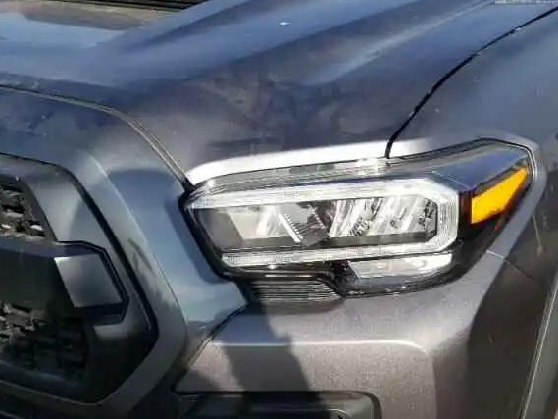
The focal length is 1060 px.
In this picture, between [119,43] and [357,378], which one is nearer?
[357,378]

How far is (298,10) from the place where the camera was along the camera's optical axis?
7.49 ft

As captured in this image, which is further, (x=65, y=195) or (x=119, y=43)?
(x=119, y=43)

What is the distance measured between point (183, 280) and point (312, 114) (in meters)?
0.36

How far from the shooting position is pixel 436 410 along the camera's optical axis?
68.4 inches

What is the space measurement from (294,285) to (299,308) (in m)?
0.05

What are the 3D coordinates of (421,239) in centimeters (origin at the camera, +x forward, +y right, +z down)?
(176, 23, 5)

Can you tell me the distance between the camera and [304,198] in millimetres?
1760

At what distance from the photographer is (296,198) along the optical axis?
69.3 inches

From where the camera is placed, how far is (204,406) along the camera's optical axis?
1.78 m

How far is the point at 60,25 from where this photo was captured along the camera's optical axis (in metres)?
2.24

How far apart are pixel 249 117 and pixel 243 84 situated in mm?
94

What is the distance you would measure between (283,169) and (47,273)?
428mm

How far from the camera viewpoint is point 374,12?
7.45 feet

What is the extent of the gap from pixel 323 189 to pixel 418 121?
0.71 ft

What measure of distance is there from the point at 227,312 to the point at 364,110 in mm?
423

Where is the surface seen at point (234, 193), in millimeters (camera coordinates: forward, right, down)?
(1758, -73, -26)

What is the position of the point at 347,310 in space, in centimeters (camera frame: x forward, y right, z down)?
(174, 11, 17)

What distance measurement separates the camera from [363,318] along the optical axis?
1.73 metres

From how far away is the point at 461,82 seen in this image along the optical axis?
6.36 feet
